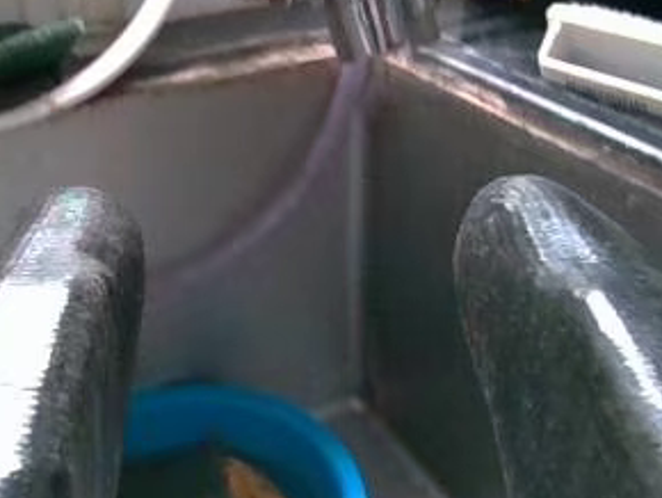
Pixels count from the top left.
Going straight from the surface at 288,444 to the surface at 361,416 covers 8 cm.
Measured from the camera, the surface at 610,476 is 7 cm away.
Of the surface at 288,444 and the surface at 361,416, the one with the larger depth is the surface at 361,416.
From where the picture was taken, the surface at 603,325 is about 7 cm away.
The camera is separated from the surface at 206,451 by 45 cm.
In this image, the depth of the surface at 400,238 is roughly 44 cm.
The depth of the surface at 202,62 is 41 cm.
